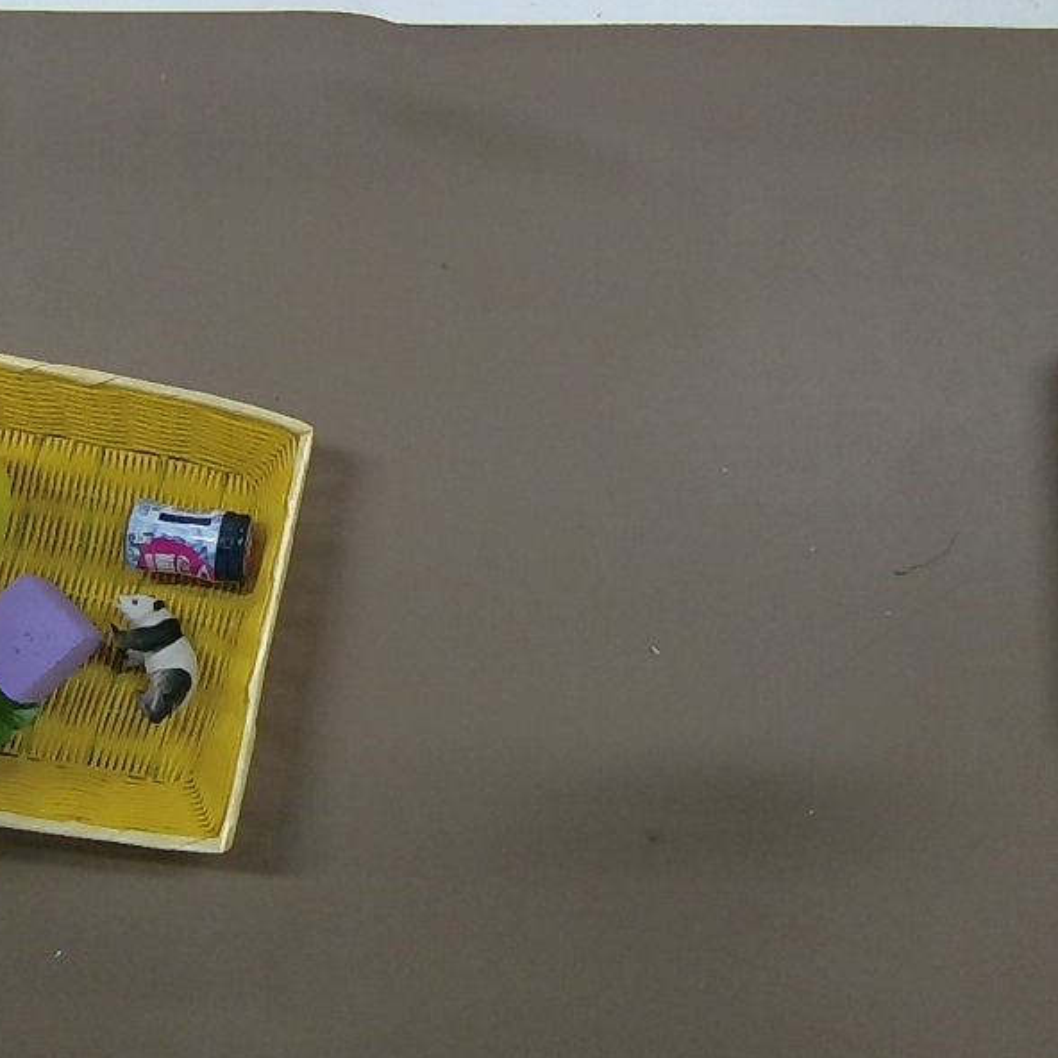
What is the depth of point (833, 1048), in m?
0.83
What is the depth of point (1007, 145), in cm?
92.5
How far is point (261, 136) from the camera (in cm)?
92.1
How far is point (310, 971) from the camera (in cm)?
83.2
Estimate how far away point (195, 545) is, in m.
0.82
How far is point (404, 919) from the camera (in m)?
0.84
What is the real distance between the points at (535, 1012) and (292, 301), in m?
0.53
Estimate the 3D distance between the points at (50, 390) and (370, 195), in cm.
27.4
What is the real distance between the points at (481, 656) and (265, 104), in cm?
44.4
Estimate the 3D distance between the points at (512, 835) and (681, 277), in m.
0.42
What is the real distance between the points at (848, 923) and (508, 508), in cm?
37.0
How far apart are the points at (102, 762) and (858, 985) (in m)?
0.54
